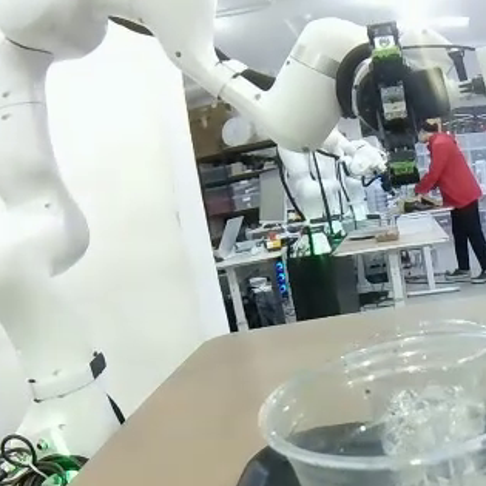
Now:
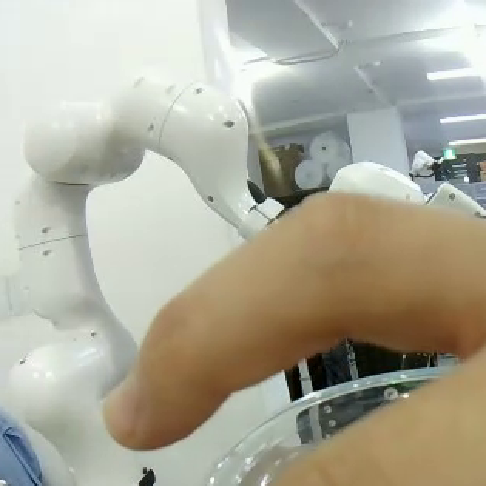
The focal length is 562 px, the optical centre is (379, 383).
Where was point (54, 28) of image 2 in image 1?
out of view
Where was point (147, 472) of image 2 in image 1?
[97, 355]
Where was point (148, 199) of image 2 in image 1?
[87, 129]
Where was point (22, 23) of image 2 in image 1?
out of view
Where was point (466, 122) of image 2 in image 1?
hidden
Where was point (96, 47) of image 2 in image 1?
out of view
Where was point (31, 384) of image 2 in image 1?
out of view
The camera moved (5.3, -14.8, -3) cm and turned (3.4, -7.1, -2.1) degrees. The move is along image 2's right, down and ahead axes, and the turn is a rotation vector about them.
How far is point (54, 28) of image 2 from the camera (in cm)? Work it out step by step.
In image 1: out of view, so can't triangulate
Depth by eye: about 157.6 cm
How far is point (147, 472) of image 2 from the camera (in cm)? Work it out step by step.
In image 1: (97, 355)
Lens distortion: too large to triangulate
Depth by eye: about 83.8 cm
